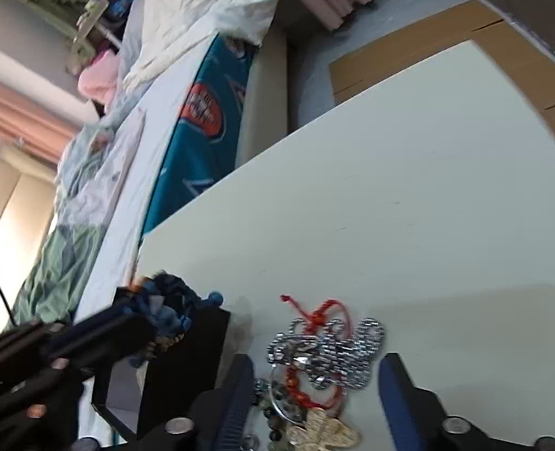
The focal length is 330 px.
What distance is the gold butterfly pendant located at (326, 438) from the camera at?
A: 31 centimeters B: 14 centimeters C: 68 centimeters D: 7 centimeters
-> B
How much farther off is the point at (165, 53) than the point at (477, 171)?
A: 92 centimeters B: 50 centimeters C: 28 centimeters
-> A
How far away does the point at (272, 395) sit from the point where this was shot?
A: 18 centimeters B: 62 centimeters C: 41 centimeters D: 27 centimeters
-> A
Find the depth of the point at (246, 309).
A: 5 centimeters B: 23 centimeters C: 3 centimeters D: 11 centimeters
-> B
